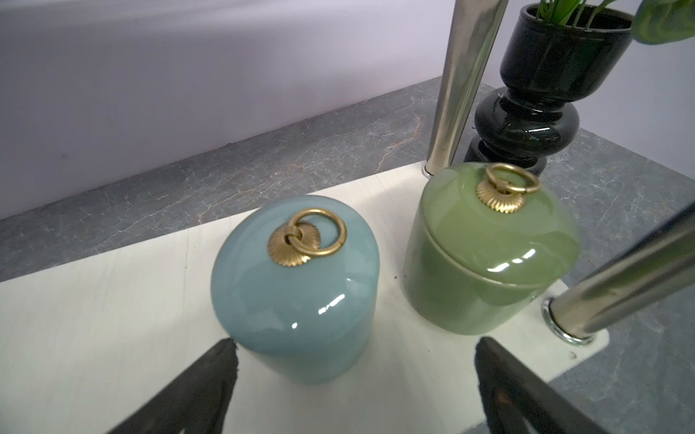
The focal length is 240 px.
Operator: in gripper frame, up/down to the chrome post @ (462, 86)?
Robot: 8.6 cm up
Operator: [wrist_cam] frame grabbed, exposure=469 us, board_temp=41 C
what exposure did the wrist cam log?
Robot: 469 us
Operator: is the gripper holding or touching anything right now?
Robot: No, the gripper is open and isn't holding anything.
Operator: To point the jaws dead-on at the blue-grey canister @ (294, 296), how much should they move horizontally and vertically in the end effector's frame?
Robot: 2.1 cm left and 2.0 cm up
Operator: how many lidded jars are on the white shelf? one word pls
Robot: Two
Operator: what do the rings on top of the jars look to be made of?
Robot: brass-coloured metal
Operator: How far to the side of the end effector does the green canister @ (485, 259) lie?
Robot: 5.9 cm right
